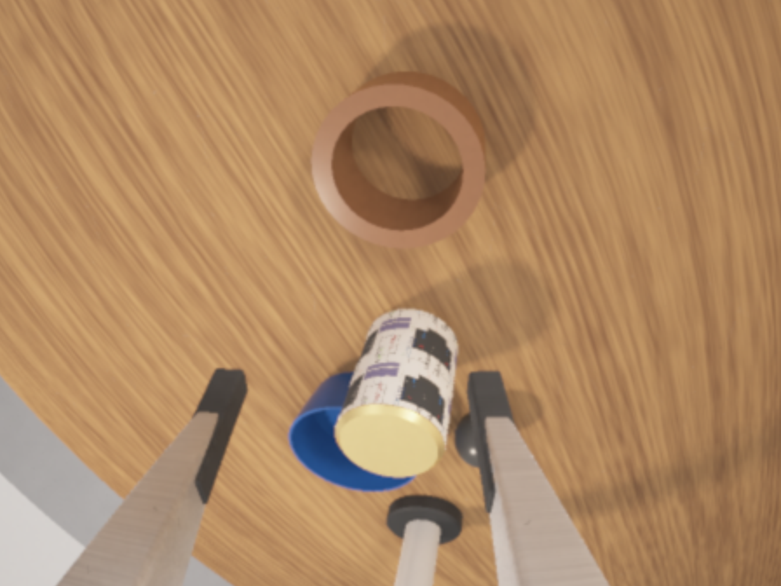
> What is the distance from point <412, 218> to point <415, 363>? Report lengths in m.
roughly 0.097 meters
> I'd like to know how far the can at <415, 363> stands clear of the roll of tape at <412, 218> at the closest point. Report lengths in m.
roughly 0.076 meters
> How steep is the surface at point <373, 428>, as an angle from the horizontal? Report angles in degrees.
roughly 0°
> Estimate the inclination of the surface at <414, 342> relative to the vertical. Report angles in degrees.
roughly 0°
